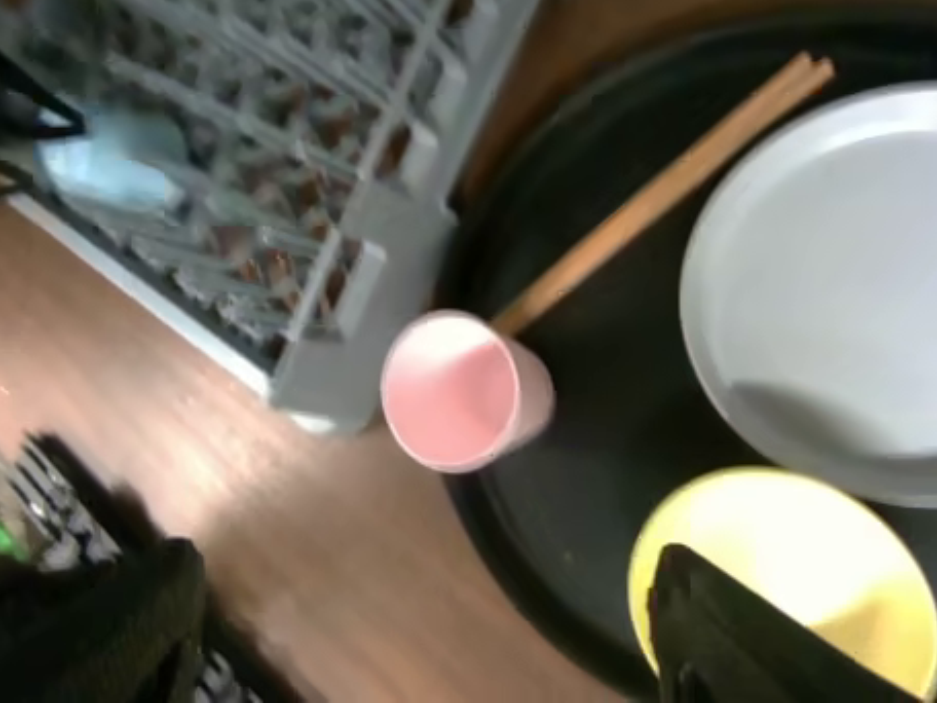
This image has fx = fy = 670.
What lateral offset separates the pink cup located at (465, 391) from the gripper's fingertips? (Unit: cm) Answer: My estimate is 2.2 cm right.
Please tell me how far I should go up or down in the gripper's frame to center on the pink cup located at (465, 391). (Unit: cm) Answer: Move 11.3 cm down.
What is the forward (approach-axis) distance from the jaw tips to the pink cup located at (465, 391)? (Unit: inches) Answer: 9.8 in forward.
